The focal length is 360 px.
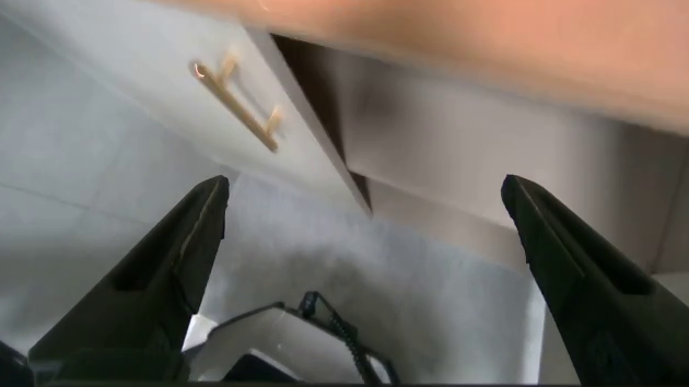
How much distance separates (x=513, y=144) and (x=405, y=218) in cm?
30.2

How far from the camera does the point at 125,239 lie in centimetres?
71.5

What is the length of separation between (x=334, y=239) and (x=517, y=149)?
53.5 centimetres

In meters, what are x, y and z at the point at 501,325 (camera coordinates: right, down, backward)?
(0.335, 0.282, -0.760)

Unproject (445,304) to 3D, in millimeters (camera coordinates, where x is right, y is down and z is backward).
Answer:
(229, 251, -806)

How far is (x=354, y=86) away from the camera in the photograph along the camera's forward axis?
0.568 metres

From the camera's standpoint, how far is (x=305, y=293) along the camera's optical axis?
0.880m

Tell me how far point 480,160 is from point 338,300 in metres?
0.538

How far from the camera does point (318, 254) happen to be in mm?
931

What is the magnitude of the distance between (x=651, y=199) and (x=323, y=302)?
2.183ft

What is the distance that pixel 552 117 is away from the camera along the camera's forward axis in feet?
1.646

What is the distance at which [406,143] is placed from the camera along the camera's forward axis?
0.537 metres

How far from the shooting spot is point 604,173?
0.473m

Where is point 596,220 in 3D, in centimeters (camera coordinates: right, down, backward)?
(32.6, 3.5, -45.9)

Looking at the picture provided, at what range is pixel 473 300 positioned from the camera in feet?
2.598

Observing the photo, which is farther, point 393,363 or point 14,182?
point 393,363

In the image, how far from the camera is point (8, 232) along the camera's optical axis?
0.533 metres

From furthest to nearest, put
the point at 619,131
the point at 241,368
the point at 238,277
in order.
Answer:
the point at 238,277 > the point at 241,368 > the point at 619,131

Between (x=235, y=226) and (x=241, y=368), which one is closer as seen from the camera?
(x=241, y=368)

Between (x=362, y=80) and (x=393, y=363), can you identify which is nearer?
(x=362, y=80)

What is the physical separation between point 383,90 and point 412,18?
0.400 meters

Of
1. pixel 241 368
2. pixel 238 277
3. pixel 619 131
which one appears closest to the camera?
pixel 619 131

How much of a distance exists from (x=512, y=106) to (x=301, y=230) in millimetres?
610
